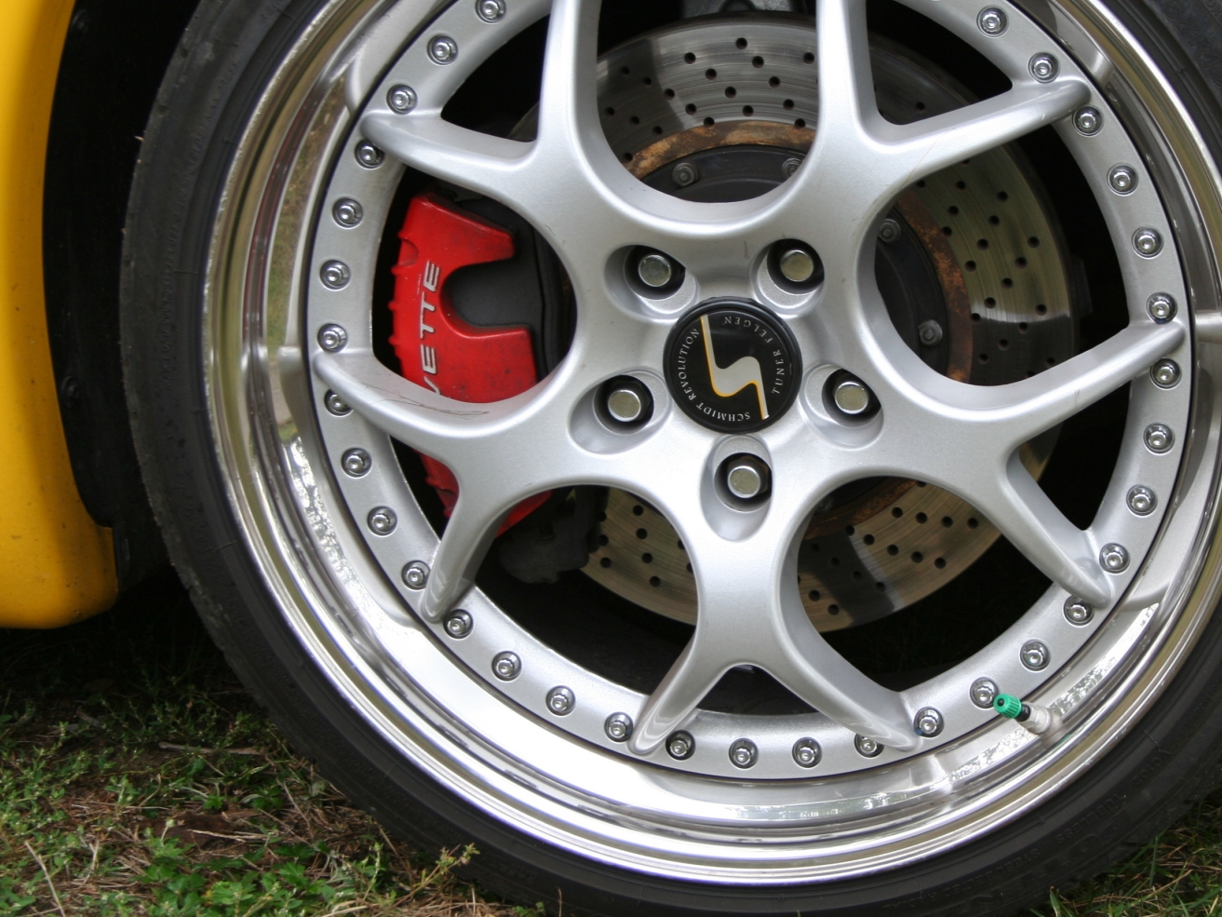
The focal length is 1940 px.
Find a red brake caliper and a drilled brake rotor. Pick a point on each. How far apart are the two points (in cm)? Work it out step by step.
Red brake caliper: at (451, 335), depth: about 101.4 cm
Drilled brake rotor: at (953, 234), depth: about 101.4 cm
Offset across the image: about 26.8 cm
Depth offset = 101.4 - 101.4 = 0.0 cm
Total distance = sqrt(offset across the image^2 + depth offset^2) = sqrt(26.8^2 + 0.0^2) = 26.8 cm
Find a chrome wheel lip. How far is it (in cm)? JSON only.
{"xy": [383, 664], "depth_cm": 100.0}
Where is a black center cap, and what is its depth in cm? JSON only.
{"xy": [733, 366], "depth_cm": 94.3}
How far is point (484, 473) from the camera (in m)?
0.961
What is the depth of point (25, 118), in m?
0.922
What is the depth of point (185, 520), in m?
0.978
